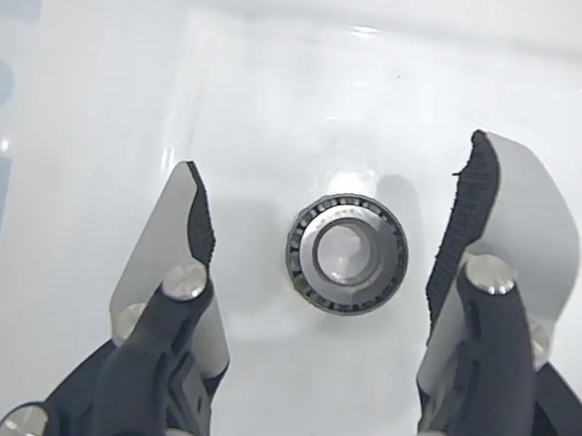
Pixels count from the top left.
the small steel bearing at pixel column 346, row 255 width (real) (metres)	0.037
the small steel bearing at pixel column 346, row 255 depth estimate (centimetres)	15.2
